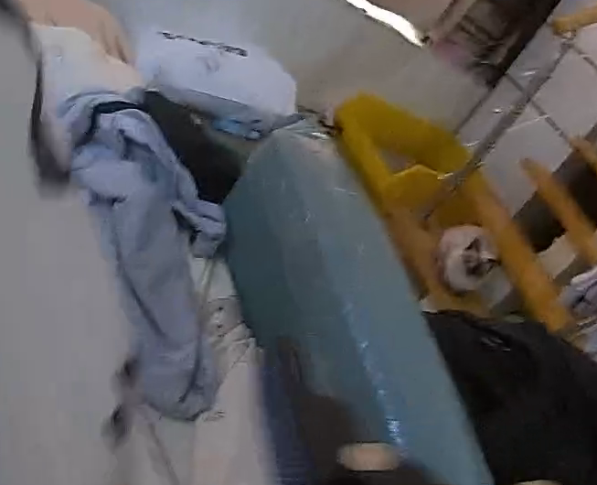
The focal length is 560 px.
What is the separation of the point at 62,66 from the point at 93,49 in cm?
7.7

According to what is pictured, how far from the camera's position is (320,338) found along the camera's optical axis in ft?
1.558

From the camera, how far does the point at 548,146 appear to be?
2.049 metres

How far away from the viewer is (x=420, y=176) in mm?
1820

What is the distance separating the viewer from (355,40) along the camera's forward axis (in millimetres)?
1962

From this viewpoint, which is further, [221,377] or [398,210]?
[398,210]

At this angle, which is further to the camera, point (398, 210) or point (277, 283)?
point (398, 210)

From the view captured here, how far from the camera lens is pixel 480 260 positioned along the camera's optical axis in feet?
5.023

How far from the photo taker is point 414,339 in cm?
44.2

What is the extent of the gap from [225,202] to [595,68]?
1901 mm

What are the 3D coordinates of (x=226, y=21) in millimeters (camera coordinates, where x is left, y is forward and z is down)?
(224, 1765, -733)

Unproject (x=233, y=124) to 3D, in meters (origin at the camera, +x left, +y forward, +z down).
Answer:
(0.202, 1.756, -0.373)

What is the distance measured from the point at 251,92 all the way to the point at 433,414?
4.835 ft

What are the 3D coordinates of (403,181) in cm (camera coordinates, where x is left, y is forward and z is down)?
(-34.9, 183.1, -19.4)

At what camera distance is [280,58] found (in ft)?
6.337

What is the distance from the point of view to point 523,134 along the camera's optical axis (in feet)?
7.068

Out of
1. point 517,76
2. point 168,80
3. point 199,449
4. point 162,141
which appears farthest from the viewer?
point 517,76

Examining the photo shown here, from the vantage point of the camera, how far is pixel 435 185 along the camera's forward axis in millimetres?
1832

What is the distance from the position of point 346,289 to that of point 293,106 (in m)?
1.443

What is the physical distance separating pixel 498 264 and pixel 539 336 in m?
1.196

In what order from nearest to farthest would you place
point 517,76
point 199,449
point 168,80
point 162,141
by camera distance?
point 199,449, point 162,141, point 168,80, point 517,76

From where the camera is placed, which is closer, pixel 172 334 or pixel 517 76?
pixel 172 334

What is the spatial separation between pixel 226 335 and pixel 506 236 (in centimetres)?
140.0
